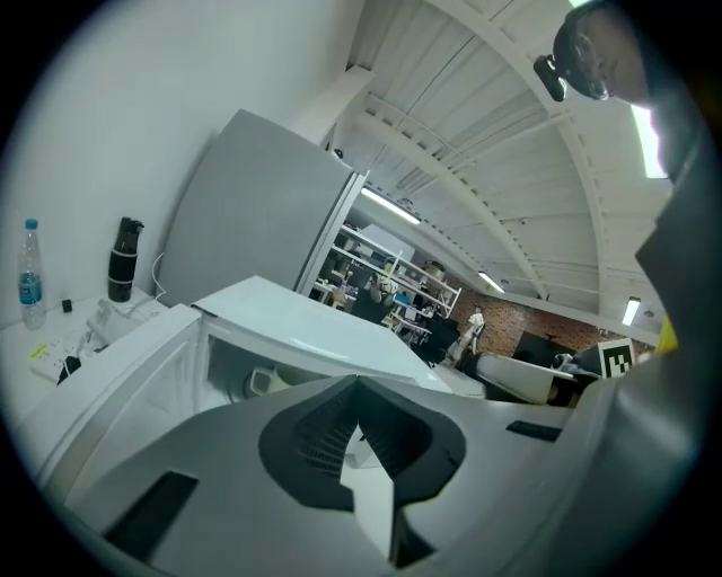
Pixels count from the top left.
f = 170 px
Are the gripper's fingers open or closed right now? The gripper looks closed, with its black fingers coming together at the tips.
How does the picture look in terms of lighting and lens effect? The room is lit by bright ceiling lights, and the wide fisheye view is a little soft with dark corners.
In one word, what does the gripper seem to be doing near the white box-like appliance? Reaching
Estimate the distance between the camera and the spot seen at (282, 328). Measure in m. Digits only. 0.23
